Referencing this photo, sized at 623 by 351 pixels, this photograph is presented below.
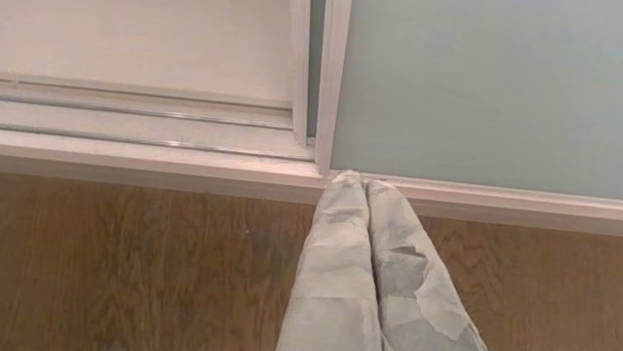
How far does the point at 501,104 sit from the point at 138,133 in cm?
44.8

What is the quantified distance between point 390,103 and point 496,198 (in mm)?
250

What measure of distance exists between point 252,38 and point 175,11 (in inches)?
4.64

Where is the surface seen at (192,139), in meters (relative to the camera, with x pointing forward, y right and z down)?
(0.698, -0.154, -0.046)

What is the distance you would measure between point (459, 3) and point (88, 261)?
22.20 inches

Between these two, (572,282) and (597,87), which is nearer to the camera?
(597,87)

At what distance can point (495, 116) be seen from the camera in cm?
51.1

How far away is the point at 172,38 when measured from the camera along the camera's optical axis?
751mm

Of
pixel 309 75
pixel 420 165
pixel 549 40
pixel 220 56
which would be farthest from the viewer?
pixel 220 56

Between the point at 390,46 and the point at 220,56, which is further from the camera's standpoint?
the point at 220,56

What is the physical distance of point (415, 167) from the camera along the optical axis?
0.627 meters

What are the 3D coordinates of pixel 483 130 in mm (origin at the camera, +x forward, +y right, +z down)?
(536, 172, -44)

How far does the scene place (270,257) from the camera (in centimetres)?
71.7

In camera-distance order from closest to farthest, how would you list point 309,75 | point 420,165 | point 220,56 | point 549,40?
point 549,40 < point 309,75 < point 420,165 < point 220,56

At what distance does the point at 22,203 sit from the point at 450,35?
61.1 centimetres

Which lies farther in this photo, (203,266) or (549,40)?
(203,266)

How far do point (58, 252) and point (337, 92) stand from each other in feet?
1.496

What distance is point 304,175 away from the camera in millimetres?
686

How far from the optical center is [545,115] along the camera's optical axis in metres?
0.500

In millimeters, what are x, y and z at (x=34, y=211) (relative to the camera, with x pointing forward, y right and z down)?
(725, -379, 50)

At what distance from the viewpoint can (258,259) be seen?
0.714 metres

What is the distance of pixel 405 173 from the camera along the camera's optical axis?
2.109ft

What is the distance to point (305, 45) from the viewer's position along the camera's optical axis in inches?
18.92
